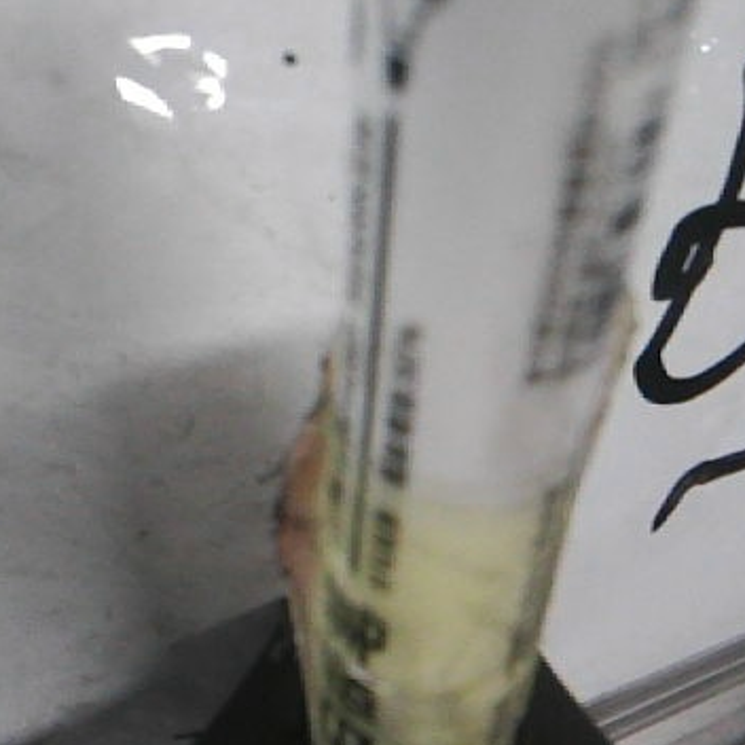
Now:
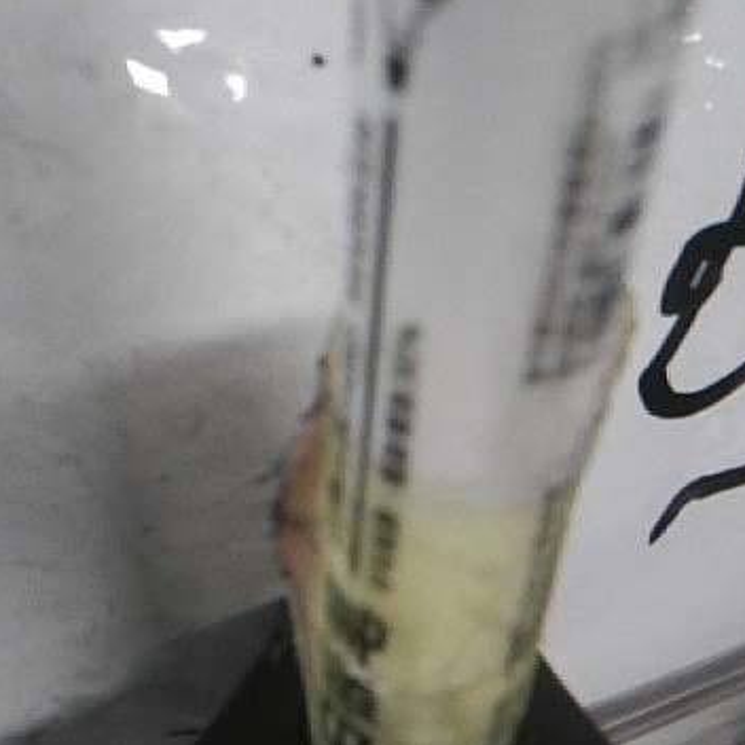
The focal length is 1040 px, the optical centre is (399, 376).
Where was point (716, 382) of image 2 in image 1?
[713, 365]
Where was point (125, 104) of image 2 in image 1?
[99, 111]
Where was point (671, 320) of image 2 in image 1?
[665, 305]
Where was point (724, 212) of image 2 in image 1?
[713, 194]
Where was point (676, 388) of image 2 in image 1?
[672, 373]
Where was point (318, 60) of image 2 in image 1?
[290, 58]
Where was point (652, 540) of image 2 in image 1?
[655, 528]
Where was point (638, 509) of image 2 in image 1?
[639, 496]
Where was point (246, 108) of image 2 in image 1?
[221, 110]
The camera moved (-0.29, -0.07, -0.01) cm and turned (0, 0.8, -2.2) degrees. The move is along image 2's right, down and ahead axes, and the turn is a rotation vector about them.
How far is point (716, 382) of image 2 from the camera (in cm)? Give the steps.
Same point in image 1: (713, 365)
Lens distortion: small
Without the rotation = (713, 365) rotated by (0, -0.8, 2.2) degrees = (697, 377)
Parallax in x = 697 − 716 = -19 px
Pixels from centre = 697 − 399 = 298 px
Depth = (focal length × move right − pixels from centre × move ahead) / parallax = (1040 × (-0.29) − 298 × (-0.01)) / (-19) = (-301.6 − (-2.98)) / (-19) = -298.62 / (-19) = 15.7 cm
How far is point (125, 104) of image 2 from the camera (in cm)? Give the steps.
Same point in image 1: (99, 111)
Lens distortion: small
Without the rotation = (99, 111) rotated by (0, -0.8, 2.2) degrees = (94, 98)
Parallax in x = 94 − 125 = -31 px
Pixels from centre = 94 − 399 = -305 px
Depth = (focal length × move right − pixels from centre × move ahead) / parallax = (1040 × (-0.29) − (-305) × (-0.01)) / (-31) = (-301.6 − 3.05) / (-31) = -304.65 / (-31) = 9.8 cm
